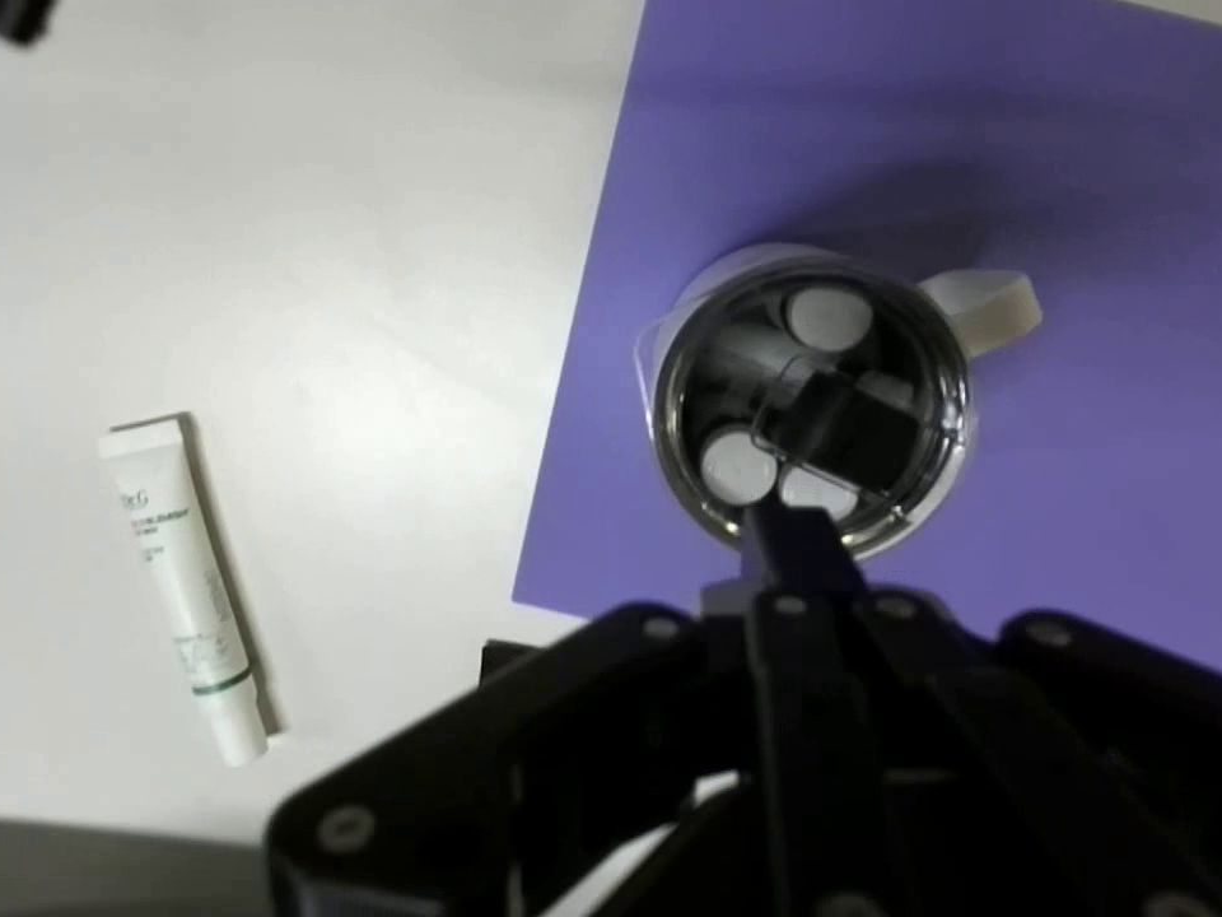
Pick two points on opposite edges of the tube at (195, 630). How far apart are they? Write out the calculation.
Physical size: about 14.4 cm
Edge pixels: (140, 422), (231, 766)
Apparent size = sqrt((231 - 140)^2 + (766 - 422)^2) = 356 px
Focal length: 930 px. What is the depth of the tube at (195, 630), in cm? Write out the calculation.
Depth = focal length * physical size / apparent size = 930 * 14.4 / 356 = 37.6 cm
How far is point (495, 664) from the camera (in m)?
0.384
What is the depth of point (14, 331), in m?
0.358
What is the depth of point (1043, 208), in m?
0.323
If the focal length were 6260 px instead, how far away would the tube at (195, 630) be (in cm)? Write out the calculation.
Depth = focal length * physical size / apparent size = 6260 * 14.4 / 356 = 253.2 cm
